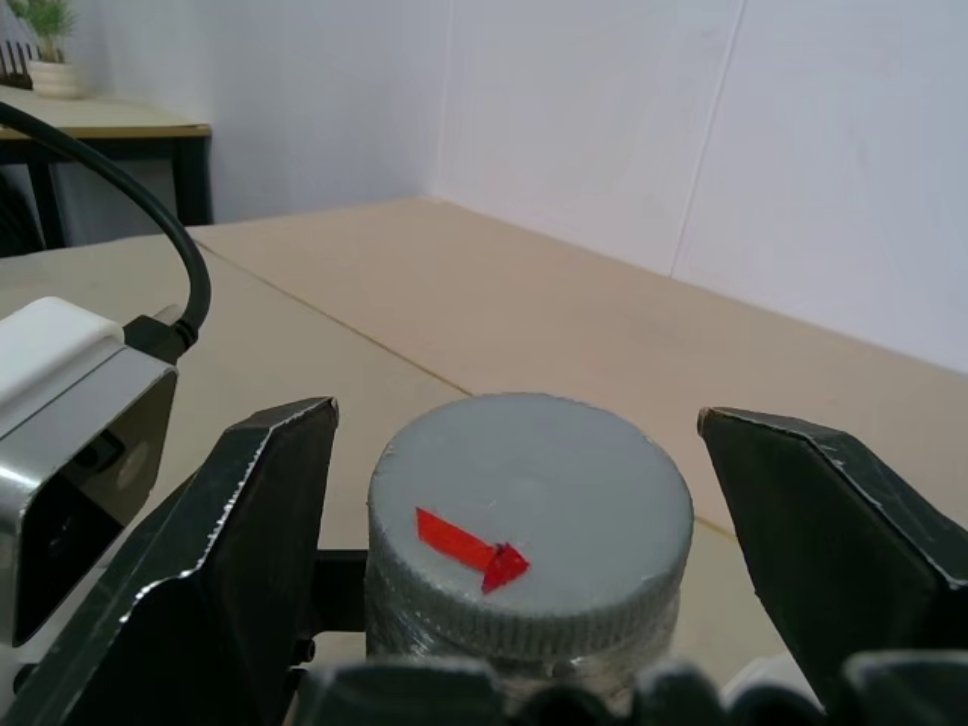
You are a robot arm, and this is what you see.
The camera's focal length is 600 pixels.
Q1. What's the actual width across the ridged lid located at x=530, y=524? Round it.
A1. about 0.04 m

